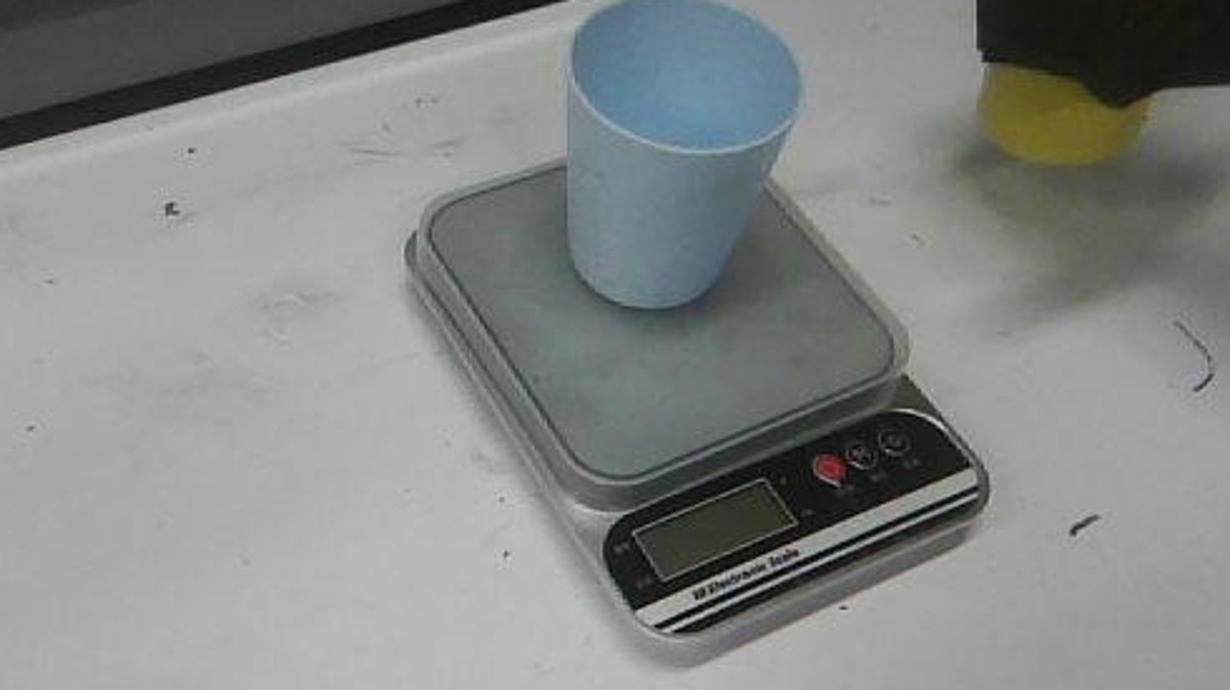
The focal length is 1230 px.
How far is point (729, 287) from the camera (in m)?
0.453
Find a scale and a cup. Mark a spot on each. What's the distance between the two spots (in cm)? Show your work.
Scale: pixel (744, 462), depth ≈ 42.7 cm
Cup: pixel (681, 81), depth ≈ 42.5 cm
Offset across the image ≈ 13.3 cm
Depth offset = 42.7 − 42.5 = 0.2 cm
Total distance = √(offset across the image² + depth offset²) = √(13.3² + 0.2²) = 13.3 cm
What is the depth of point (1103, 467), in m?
0.470
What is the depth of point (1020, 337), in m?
0.504
